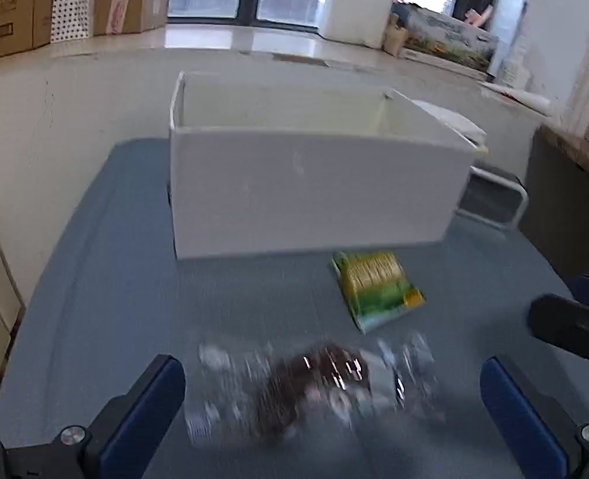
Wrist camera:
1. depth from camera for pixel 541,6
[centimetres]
64 cm
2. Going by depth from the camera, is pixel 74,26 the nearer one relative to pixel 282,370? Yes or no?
no
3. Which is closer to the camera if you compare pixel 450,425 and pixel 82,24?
pixel 450,425
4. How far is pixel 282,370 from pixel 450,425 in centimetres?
12 cm
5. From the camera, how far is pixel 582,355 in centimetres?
9 cm
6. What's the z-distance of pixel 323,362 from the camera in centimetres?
23 cm
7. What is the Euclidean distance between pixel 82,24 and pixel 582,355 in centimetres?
96 cm
